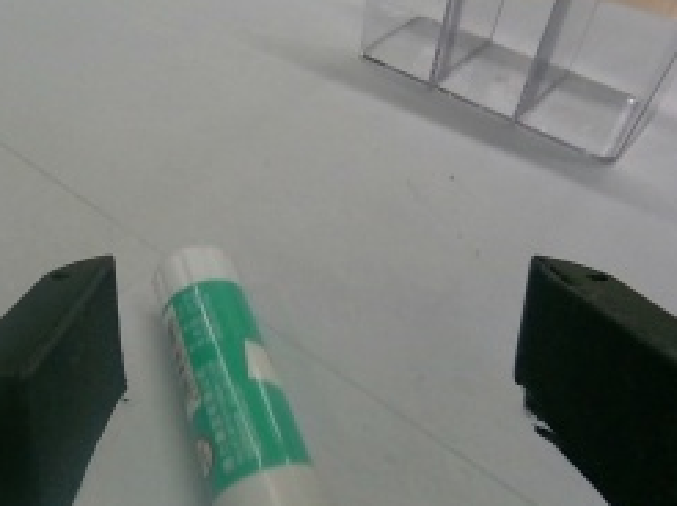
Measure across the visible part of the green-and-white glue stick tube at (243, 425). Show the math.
Real size ≈ 2.4 cm
Edge pixels: (196, 439), (291, 412)
Apparent size = √((291 − 196)² + (439 − 412)²) = 99 px
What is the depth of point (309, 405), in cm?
17.1
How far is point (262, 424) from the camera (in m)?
0.140
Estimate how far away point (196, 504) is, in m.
0.153
